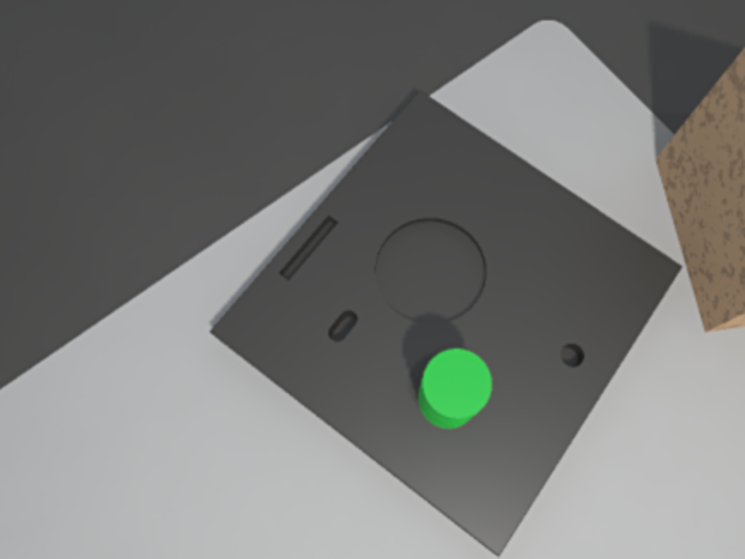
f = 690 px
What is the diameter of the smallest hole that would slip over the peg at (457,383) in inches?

0.9

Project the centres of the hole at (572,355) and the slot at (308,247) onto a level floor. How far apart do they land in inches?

4.5

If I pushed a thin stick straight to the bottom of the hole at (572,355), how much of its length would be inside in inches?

0.4

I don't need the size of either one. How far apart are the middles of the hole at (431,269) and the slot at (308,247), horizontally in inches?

2.0

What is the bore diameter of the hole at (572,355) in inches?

0.4

